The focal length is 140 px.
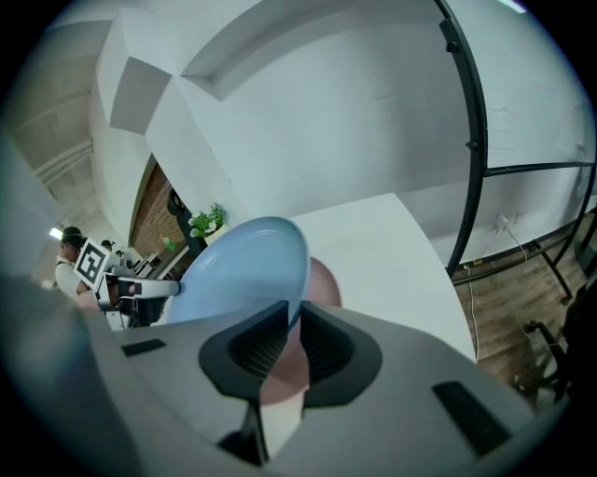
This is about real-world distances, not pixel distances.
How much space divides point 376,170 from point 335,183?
0.587 ft

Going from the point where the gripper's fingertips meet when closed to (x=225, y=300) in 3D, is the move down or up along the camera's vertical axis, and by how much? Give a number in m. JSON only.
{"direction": "down", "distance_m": 0.040}

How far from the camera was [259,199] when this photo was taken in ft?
1.907

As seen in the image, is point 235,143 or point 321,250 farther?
point 235,143

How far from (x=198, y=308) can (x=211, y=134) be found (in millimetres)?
568

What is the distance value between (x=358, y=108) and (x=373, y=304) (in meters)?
0.598

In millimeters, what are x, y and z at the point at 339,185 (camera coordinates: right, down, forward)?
(185, -209, 586)

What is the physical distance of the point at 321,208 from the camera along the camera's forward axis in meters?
0.675

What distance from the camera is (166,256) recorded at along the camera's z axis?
115.6 cm

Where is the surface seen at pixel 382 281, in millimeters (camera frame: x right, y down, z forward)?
(139, 78, 202)

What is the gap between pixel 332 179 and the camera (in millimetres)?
576

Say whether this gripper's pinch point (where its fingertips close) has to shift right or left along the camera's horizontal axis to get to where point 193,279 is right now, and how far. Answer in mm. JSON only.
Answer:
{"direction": "left", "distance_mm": 169}

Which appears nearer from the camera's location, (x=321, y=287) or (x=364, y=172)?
(x=321, y=287)

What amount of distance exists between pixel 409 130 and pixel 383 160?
0.511 ft

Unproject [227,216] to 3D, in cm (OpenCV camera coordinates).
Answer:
(-31.6, -7.8, 60.4)

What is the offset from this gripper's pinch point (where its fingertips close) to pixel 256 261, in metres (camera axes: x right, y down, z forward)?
(-0.049, -0.015, 0.081)

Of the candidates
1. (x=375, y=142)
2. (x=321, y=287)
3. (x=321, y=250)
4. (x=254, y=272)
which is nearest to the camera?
(x=254, y=272)

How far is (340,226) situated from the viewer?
1.181ft

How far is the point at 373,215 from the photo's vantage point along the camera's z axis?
339mm

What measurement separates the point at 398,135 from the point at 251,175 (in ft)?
1.994

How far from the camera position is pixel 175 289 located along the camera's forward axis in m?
0.183

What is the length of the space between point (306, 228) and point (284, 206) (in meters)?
0.308

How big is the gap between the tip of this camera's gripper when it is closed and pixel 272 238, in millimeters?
98

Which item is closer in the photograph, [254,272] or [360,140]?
[254,272]

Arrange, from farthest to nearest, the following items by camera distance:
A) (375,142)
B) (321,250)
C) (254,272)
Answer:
1. (375,142)
2. (321,250)
3. (254,272)

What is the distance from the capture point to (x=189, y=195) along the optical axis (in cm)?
60.3

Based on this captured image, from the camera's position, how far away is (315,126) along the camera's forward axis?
1.520ft
